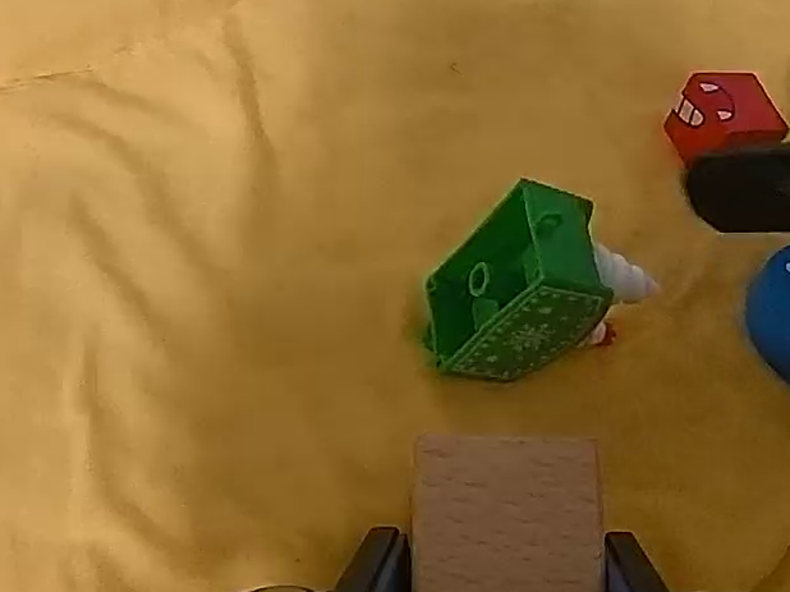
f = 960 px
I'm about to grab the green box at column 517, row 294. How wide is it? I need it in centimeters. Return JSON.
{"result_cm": 3.9}
